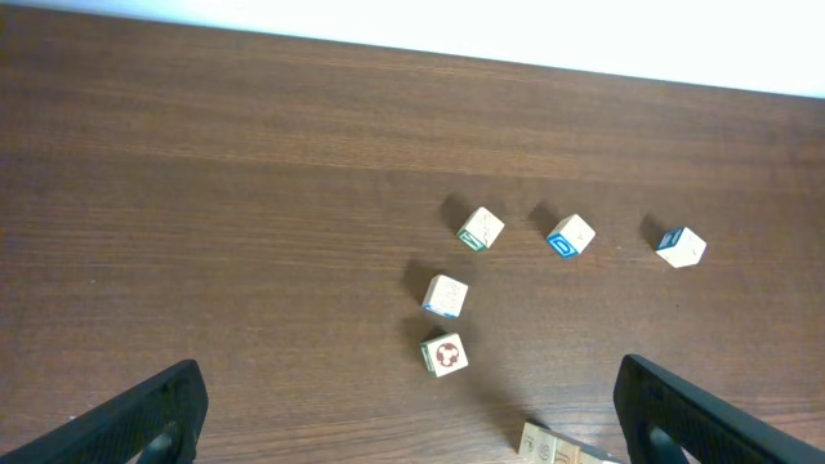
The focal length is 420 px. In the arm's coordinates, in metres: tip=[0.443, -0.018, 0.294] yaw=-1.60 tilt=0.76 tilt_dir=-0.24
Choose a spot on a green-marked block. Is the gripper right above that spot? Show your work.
Green-marked block: at (480, 228)
Going straight down, the gripper lands at: (346, 360)
Offset right in the picture ≈ 0.120 m
Offset up in the picture ≈ 0.125 m
Picture right, in the arm's axes = (cos(yaw), sin(yaw)) = (cos(-1.60), sin(-1.60)) = (-0.029, -1.000)
Picture up, in the arm's axes = (-sin(yaw), cos(yaw)) = (1.000, -0.029)
Move = offset right × picture right + offset up × picture up = 0.120 × (-0.029, -1.000) + 0.125 × (1.000, -0.029) = (0.122, -0.124) m
Goal = tip + move = (0.443, -0.018) + (0.122, -0.124) = (0.565, -0.142) m
Distance to move = √(0.122² + (-0.124)²) = 0.174 m
Lined up (within 0.02 m)? 0.174 ≥ 0.02, so no
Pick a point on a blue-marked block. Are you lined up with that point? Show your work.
Blue-marked block: at (570, 235)
Going straight down, the gripper lands at: (346, 360)
Offset right in the picture ≈ 0.218 m
Offset up in the picture ≈ 0.125 m
Picture right, in the arm's axes = (cos(yaw), sin(yaw)) = (cos(-1.60), sin(-1.60)) = (-0.029, -1.000)
Picture up, in the arm's axes = (-sin(yaw), cos(yaw)) = (1.000, -0.029)
Move = offset right × picture right + offset up × picture up = 0.218 × (-0.029, -1.000) + 0.125 × (1.000, -0.029) = (0.119, -0.222) m
Goal = tip + move = (0.443, -0.018) + (0.119, -0.222) = (0.562, -0.240) m
Distance to move = √(0.119² + (-0.222)²) = 0.252 m
Lined up (within 0.02 m)? 0.252 ≥ 0.02, so no
